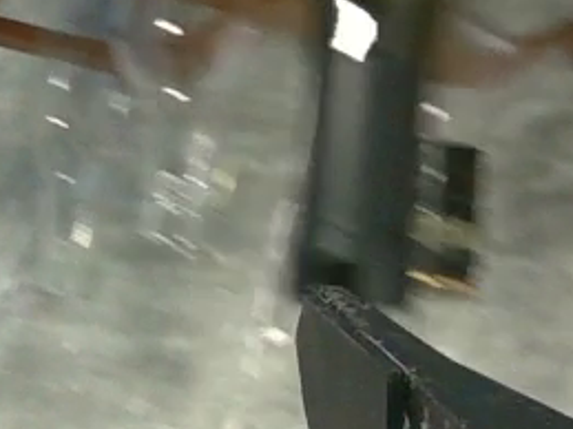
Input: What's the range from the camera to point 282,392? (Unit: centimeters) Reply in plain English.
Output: The scene depth at point 282,392 is 44.3 centimetres.
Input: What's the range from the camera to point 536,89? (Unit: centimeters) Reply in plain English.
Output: The scene depth at point 536,89 is 44.6 centimetres.
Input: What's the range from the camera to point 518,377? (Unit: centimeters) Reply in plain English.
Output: The scene depth at point 518,377 is 42.1 centimetres.
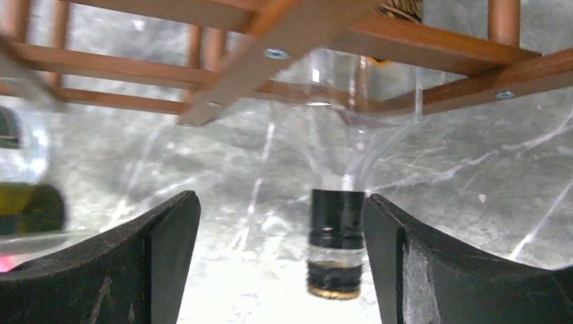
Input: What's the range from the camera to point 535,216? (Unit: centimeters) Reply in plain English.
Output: The scene depth at point 535,216 is 21.6 centimetres.
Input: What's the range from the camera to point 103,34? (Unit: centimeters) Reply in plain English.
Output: The scene depth at point 103,34 is 39.4 centimetres.
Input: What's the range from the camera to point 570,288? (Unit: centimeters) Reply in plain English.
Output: The scene depth at point 570,288 is 4.1 centimetres.
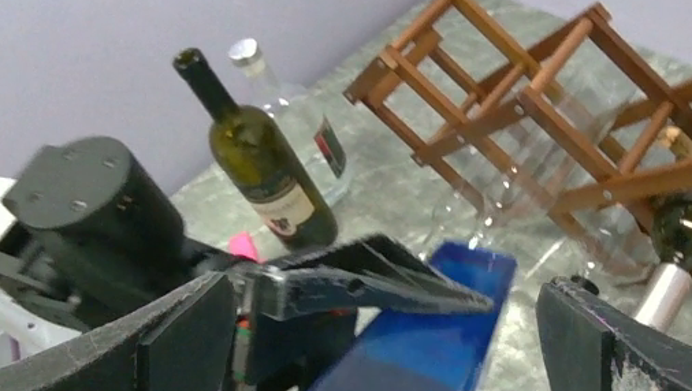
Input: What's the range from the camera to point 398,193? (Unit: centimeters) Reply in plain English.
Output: The scene depth at point 398,193 is 76.6 centimetres.
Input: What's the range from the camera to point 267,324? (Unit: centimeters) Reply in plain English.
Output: The scene depth at point 267,324 is 28.0 centimetres.
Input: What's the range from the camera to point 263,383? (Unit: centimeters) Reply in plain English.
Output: The scene depth at point 263,383 is 30.0 centimetres.
